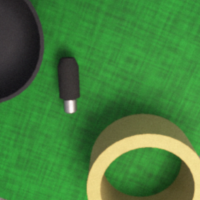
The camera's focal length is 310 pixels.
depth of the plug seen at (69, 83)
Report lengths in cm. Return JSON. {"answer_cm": 25.4}
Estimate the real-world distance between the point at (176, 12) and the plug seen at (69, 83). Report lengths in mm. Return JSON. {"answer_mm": 106}
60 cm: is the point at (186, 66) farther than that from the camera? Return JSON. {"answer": false}
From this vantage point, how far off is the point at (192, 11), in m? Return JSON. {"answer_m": 0.253}
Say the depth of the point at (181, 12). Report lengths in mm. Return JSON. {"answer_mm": 253}
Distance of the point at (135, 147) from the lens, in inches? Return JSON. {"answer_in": 9.3}
